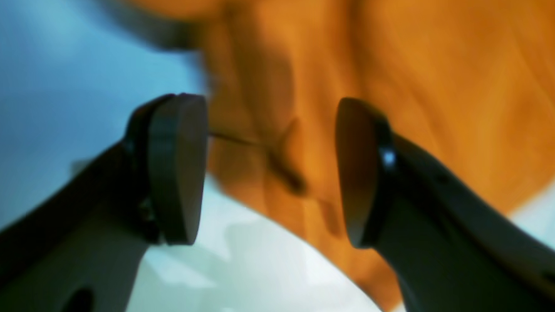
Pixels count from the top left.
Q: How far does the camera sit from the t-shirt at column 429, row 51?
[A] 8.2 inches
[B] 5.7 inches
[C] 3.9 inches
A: [A]
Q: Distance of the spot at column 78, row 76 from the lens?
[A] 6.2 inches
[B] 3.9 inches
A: [A]
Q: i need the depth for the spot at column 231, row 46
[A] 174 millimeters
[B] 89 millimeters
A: [A]
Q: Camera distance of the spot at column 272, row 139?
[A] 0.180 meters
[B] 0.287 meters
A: [A]
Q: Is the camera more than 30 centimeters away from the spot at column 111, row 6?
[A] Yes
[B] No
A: [B]
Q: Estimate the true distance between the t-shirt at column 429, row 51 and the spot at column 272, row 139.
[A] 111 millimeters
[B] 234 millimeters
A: [A]
